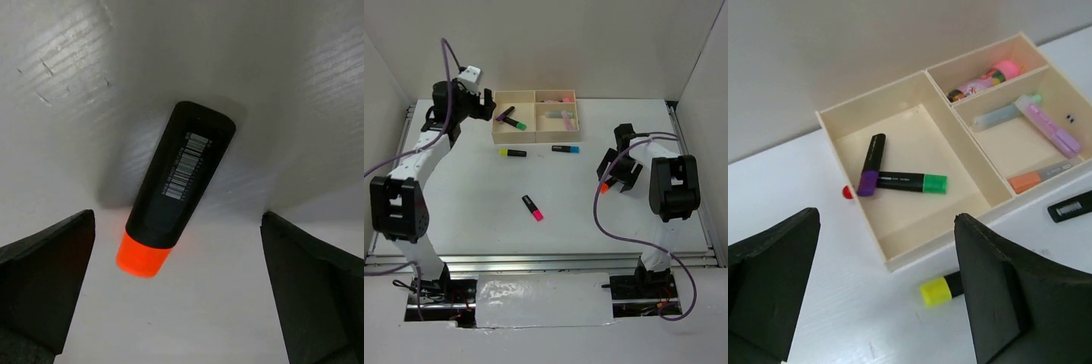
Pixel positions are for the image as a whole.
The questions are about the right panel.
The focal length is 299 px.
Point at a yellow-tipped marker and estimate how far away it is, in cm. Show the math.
Position in the image: (942, 287)
Edge pixels: (939, 277), (946, 301)
Size in the image = √((946 − 939)² + (301 − 277)²) = 25 px
Physical size ≈ 2.8 cm
Distance = focal length × physical size ÷ size in the image = 299 × 2.8 ÷ 25 = 33.5 cm
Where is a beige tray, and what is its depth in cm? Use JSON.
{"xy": [905, 254], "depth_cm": 32.3}
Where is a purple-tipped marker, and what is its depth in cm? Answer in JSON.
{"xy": [870, 164], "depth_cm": 41.8}
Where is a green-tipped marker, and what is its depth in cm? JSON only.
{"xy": [908, 182], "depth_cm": 41.0}
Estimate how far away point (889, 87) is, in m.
0.420
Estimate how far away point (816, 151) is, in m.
0.459
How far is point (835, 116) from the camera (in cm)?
41.9
